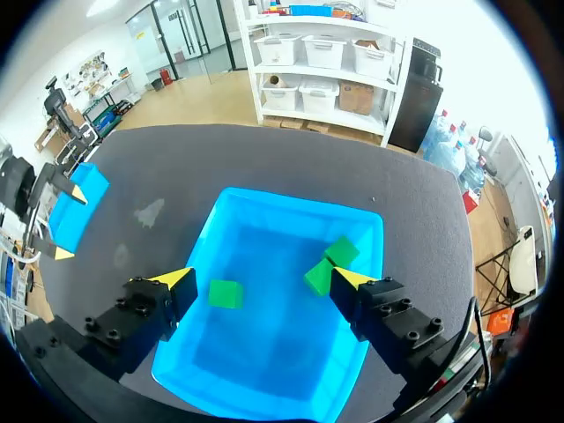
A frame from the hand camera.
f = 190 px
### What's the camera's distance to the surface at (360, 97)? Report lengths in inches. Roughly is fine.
45 inches.

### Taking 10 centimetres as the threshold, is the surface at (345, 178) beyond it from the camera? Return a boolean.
True

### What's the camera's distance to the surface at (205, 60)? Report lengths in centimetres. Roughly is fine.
250 centimetres.

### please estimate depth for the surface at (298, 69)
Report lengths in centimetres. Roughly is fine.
102 centimetres.

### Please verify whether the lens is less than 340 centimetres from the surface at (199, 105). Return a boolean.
True

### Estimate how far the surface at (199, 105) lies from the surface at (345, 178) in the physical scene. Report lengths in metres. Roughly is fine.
2.39 metres.

